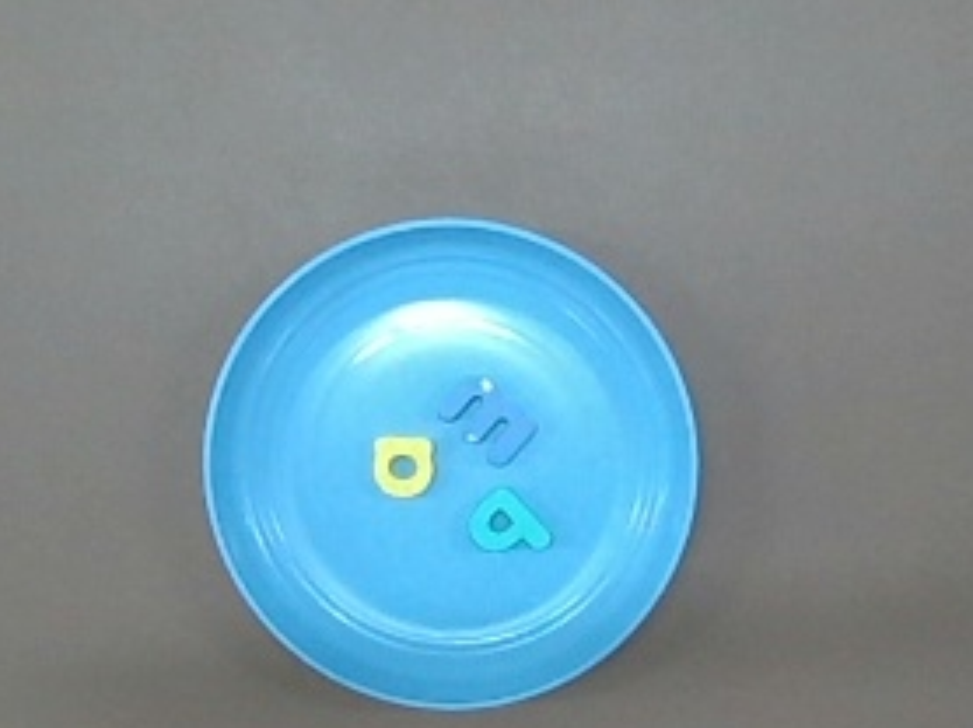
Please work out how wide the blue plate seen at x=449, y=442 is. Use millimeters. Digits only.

197

